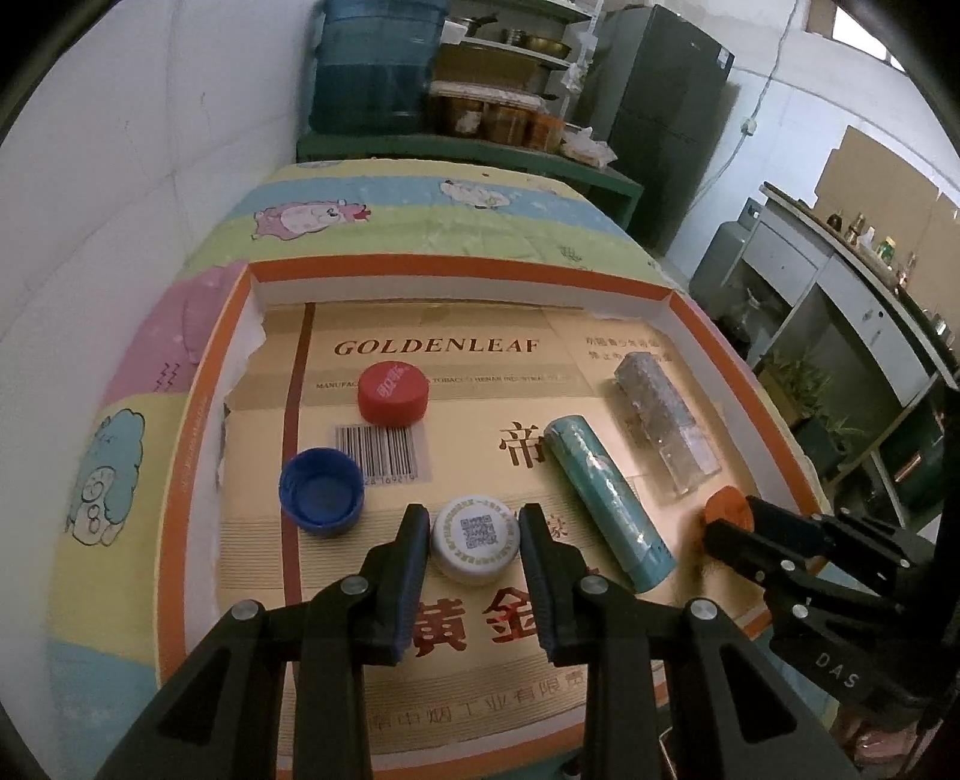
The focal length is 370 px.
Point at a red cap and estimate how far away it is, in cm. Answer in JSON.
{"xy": [393, 393], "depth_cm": 14.4}
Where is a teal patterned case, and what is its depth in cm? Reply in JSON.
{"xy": [609, 498], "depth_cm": 13.9}
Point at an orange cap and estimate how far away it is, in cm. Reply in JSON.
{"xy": [723, 504], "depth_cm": 14.7}
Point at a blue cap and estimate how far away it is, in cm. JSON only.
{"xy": [321, 492], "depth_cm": 12.1}
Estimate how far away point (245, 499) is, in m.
0.12
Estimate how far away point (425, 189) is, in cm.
37.4
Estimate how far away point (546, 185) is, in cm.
50.5
